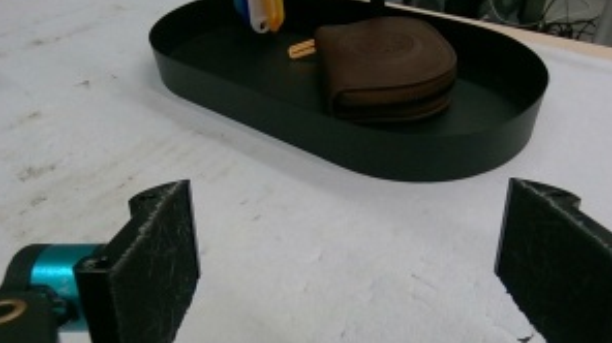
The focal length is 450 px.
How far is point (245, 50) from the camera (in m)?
0.377
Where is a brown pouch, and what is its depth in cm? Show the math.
Position in the image: (387, 56)
Endpoints: (323, 69), (453, 69)
Size in pixels = 453 - 323 = 130 px
Real size: about 8.1 cm
Depth = focal length * real size / size in pixels = 450 * 8.1 / 130 = 28.0 cm
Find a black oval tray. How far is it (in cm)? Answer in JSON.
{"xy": [226, 65], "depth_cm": 35.8}
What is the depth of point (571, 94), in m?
0.300
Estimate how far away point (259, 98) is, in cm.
26.8
